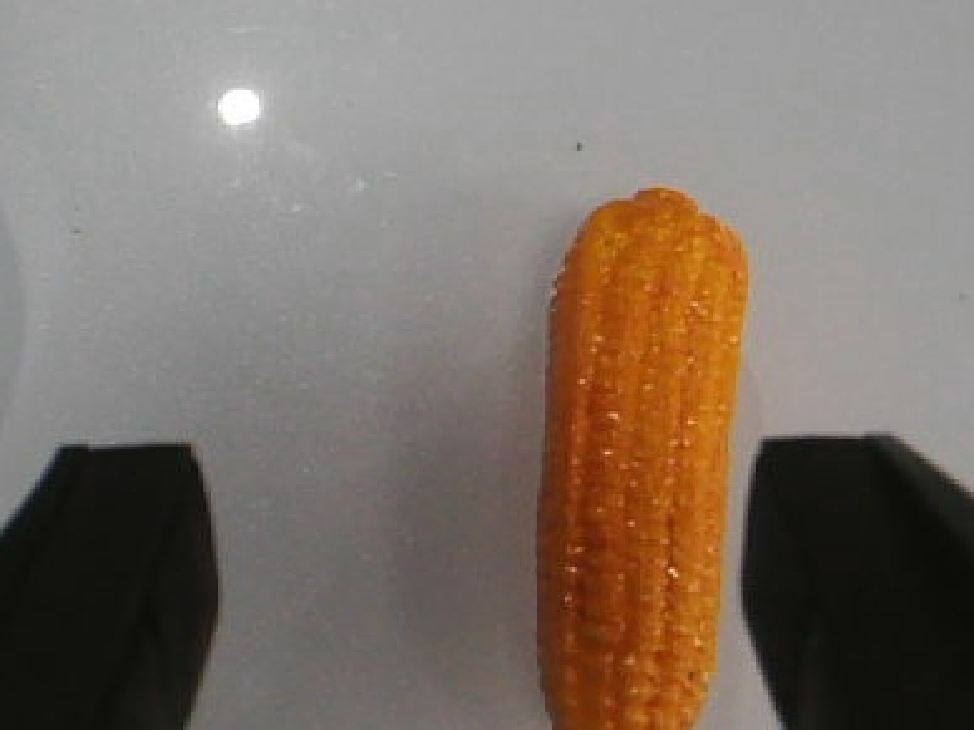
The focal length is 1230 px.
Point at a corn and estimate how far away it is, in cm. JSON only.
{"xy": [648, 304], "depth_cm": 28.6}
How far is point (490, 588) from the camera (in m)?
0.30
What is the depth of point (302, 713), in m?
0.28
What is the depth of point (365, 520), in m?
0.30
